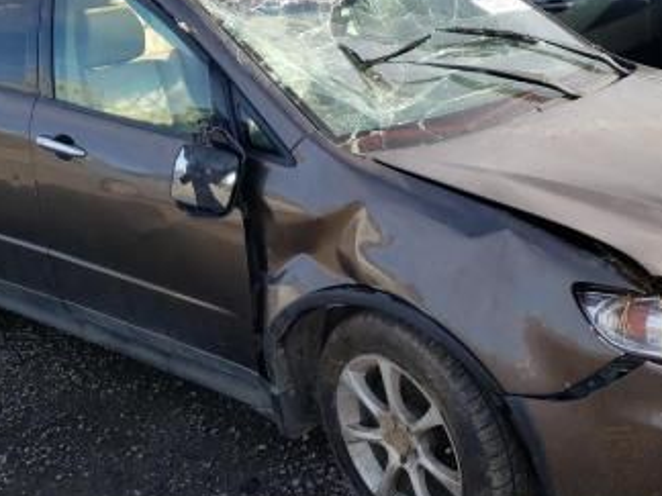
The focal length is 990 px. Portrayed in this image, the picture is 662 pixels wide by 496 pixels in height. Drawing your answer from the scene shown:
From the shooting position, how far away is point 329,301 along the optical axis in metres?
2.73

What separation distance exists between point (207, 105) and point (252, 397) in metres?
0.92

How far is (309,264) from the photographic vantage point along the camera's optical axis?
278cm

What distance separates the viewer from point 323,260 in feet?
9.01

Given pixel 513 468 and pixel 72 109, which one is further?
pixel 72 109

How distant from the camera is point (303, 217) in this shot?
279 cm

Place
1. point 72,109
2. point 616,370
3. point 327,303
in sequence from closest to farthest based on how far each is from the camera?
point 616,370, point 327,303, point 72,109

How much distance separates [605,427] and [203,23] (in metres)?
1.69

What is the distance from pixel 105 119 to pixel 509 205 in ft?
4.96

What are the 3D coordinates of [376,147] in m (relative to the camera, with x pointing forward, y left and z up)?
(2.79, -0.13, 0.28)

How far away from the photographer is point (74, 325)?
378 centimetres

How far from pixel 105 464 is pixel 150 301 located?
61 cm

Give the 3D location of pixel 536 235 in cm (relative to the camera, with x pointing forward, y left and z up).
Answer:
(238, -49, 3)

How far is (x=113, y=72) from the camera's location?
3380 mm

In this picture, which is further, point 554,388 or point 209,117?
point 209,117

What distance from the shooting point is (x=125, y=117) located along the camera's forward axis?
3.27 meters

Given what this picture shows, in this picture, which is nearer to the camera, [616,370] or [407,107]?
[616,370]

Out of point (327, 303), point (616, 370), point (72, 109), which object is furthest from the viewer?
point (72, 109)

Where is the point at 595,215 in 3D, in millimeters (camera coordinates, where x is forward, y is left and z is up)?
(2407, -644, 80)

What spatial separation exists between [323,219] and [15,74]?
5.27 feet

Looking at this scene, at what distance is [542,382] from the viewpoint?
7.66ft

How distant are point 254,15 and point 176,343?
1115 millimetres

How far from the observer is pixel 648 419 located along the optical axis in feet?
7.39
